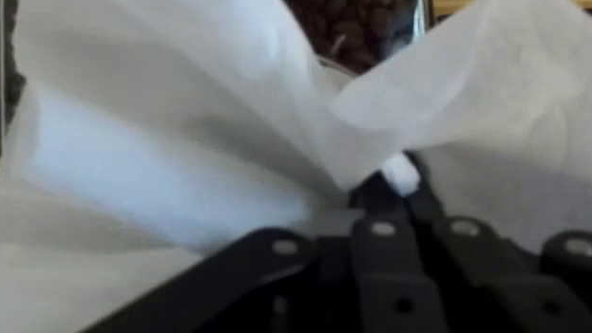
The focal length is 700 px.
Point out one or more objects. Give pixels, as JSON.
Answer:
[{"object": "paper towel", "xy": [174, 72]}]

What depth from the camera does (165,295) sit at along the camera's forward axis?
0.349 feet

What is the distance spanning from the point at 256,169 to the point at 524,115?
0.194 feet

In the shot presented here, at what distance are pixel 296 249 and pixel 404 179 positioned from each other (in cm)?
4.1

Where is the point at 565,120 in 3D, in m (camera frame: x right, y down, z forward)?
(0.057, -0.010, 0.151)

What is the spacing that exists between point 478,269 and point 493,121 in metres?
0.048

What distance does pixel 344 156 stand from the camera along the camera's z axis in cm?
15.3

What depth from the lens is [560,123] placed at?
0.495 ft

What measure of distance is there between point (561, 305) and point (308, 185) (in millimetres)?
68

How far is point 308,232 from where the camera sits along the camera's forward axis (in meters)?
0.149

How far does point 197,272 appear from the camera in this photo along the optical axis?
0.112 m

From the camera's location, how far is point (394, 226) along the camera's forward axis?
0.132 metres

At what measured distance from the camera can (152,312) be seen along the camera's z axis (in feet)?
0.335

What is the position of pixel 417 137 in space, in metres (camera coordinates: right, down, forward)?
(0.026, -0.007, 0.154)

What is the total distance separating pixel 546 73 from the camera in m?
0.150
